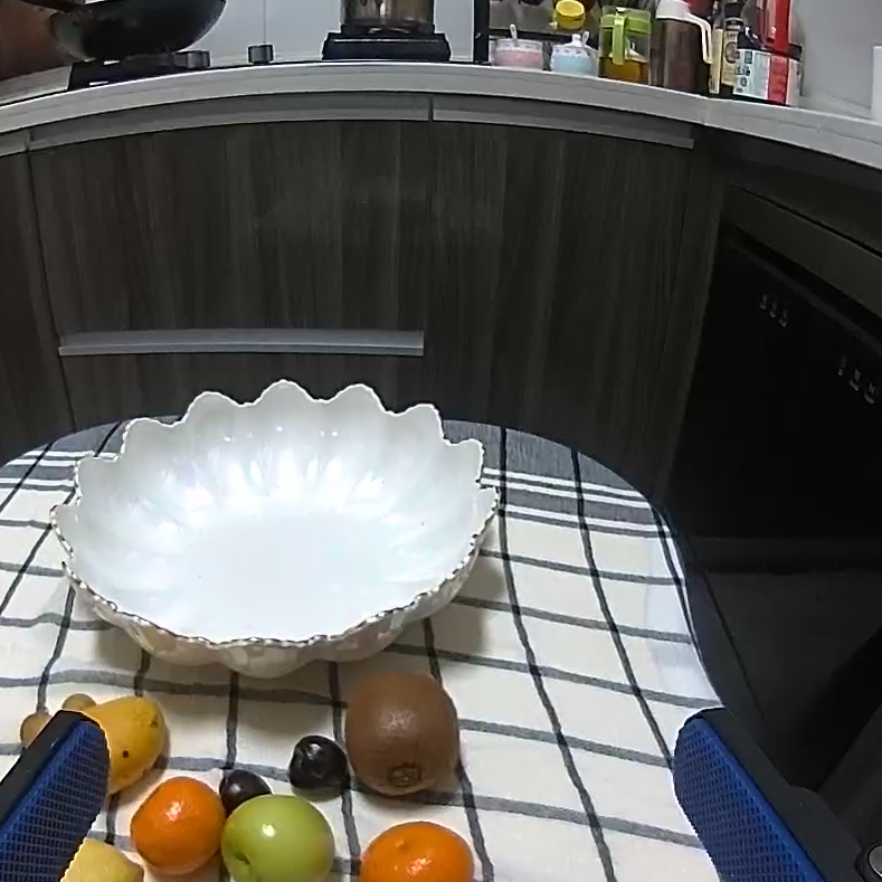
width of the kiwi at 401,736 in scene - 53 mm
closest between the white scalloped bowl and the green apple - the green apple
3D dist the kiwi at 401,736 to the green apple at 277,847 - 78 mm
